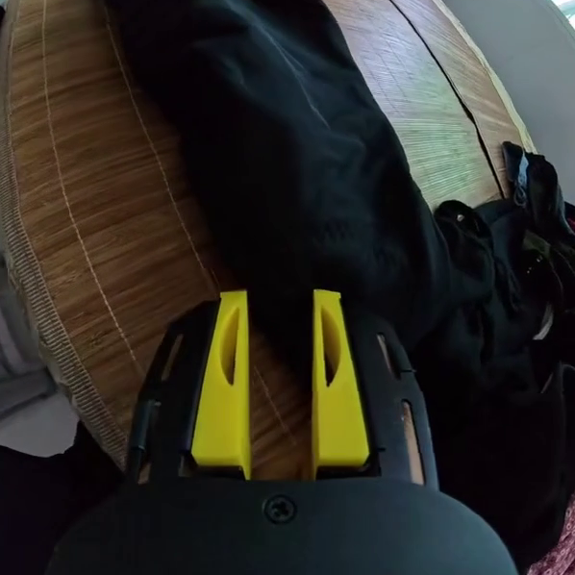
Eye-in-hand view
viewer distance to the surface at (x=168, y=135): 17.1 cm.
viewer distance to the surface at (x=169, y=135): 17.1 cm.
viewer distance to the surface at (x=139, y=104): 16.3 cm.
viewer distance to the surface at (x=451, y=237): 29.4 cm.
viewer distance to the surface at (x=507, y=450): 15.8 cm.
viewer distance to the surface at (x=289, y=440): 19.5 cm.
